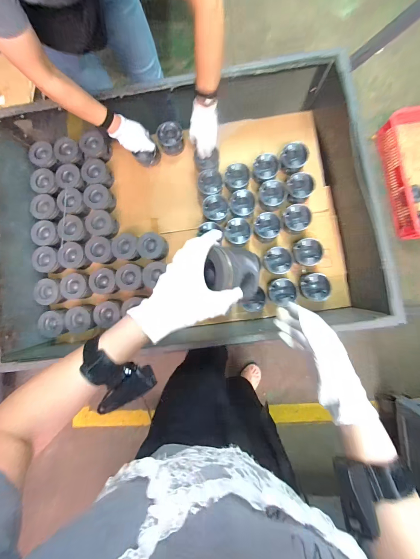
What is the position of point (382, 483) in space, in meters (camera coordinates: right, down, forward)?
(0.192, 0.225, 0.316)

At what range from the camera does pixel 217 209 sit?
0.890 metres

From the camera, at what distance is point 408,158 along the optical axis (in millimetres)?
1284

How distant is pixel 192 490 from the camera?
0.242 meters

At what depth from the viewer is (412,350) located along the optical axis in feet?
4.536

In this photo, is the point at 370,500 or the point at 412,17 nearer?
the point at 370,500

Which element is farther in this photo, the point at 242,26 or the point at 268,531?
the point at 242,26

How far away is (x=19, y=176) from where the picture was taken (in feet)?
2.706

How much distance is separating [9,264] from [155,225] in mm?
463

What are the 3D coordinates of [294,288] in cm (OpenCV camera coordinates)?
(27.4, 2.3, 87.0)

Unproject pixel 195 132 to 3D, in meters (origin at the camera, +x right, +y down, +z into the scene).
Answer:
(-0.044, -0.449, 0.773)

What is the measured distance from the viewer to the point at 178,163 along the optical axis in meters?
0.932

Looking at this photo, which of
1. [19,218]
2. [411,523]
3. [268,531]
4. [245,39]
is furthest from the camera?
[245,39]

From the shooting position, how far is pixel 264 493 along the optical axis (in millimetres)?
274

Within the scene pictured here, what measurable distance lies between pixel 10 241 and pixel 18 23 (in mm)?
562

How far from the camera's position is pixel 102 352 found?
0.333 meters

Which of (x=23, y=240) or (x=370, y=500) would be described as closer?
(x=370, y=500)

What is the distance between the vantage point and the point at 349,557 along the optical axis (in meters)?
0.240

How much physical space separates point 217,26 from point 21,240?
0.802 meters

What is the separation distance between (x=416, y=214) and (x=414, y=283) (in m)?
0.371

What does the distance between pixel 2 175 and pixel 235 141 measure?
74.2cm

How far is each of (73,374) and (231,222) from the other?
2.187 ft

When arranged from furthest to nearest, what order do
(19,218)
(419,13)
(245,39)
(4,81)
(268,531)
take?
(245,39) > (4,81) > (19,218) > (419,13) > (268,531)
